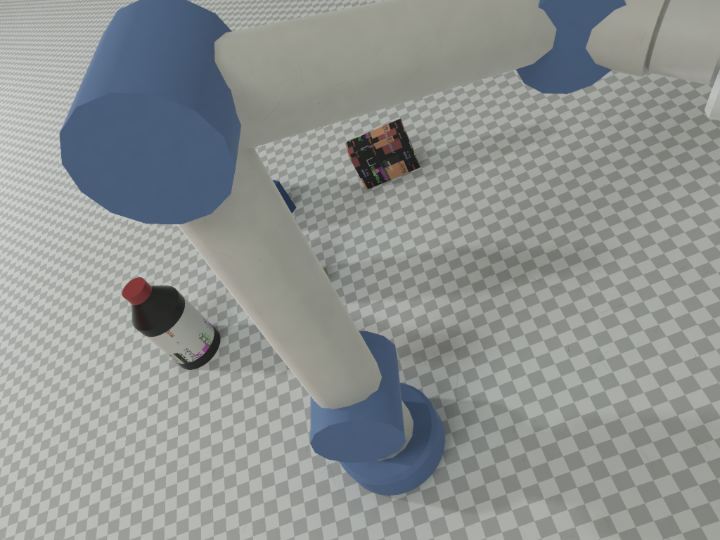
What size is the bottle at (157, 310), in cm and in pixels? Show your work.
Actual size ~ 13.9 cm
Edge pixels: (129, 282), (208, 361)
Size in the image = sqrt((208 - 129)**2 + (361 - 282)**2) = 112 px
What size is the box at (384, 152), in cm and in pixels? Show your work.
Actual size ~ 7.9 cm
Edge pixels: (354, 166), (410, 142)
Size in the image = sqrt((410 - 354)**2 + (166 - 142)**2) = 61 px
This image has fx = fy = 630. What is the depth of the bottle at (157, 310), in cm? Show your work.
Distance from the camera = focal length * actual size / size in the image = 630 * 13.9 / 112 = 78.2 cm
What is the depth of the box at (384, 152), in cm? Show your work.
Distance from the camera = focal length * actual size / size in the image = 630 * 7.9 / 61 = 81.6 cm
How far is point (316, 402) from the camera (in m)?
0.511
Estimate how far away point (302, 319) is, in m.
0.412
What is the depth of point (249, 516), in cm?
63.0
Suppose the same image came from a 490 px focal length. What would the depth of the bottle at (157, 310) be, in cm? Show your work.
Distance from the camera = focal length * actual size / size in the image = 490 * 13.9 / 112 = 60.8 cm
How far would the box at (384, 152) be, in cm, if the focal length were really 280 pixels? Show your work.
Distance from the camera = focal length * actual size / size in the image = 280 * 7.9 / 61 = 36.3 cm
